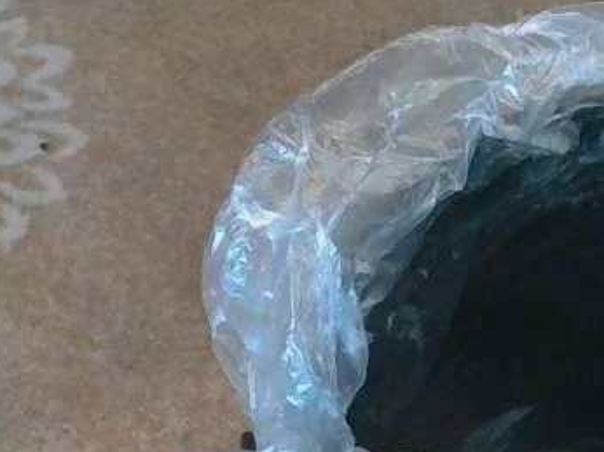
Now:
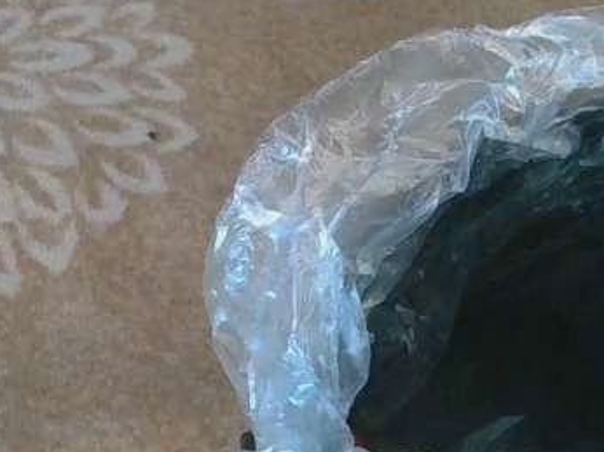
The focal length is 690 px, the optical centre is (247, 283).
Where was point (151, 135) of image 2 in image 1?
[42, 146]
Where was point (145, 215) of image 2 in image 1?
[49, 224]
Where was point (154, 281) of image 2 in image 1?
[68, 287]
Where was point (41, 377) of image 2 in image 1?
out of view
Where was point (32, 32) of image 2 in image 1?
out of view
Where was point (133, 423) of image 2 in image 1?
[68, 426]
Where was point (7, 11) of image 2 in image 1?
out of view
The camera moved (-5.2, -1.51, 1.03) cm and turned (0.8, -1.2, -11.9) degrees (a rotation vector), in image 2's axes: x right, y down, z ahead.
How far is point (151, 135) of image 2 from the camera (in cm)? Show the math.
Match in image 1: (42, 146)
Lens distortion: small
Corrected for the turn = (42, 146) rotated by (-0.8, 1.2, 11.9) degrees = (89, 119)
Disparity in x = 89 - 151 = -62 px
Pixels from centre = 89 - 247 = -158 px
Depth = (focal length * move right - pixels from centre * move ahead) / disparity = (690 * (-5.2) - (-158) * 1.03) / (-62) = (-3588 - (-162.74)) / (-62) = -3425.26 / (-62) = 55.2 cm
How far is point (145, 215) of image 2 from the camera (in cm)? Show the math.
Match in image 1: (49, 224)
Lens distortion: small
Corrected for the turn = (49, 224) rotated by (-0.8, 1.2, 11.9) degrees = (80, 196)
Disparity in x = 80 - 145 = -65 px
Pixels from centre = 80 - 247 = -167 px
Depth = (focal length * move right - pixels from centre * move ahead) / disparity = (690 * (-5.2) - (-167) * 1.03) / (-65) = (-3588 - (-172.01)) / (-65) = -3415.99 / (-65) = 52.6 cm
